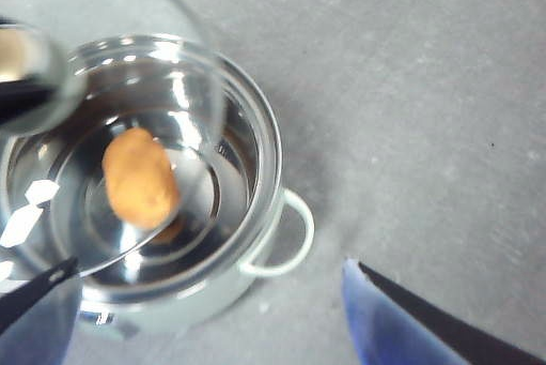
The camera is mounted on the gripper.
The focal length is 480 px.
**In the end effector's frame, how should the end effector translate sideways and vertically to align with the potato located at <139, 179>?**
left by 6 centimetres, down by 8 centimetres

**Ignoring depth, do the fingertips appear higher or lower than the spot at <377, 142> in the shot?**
lower

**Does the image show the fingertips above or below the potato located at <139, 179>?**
below

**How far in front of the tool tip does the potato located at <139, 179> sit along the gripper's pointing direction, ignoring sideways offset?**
26 centimetres

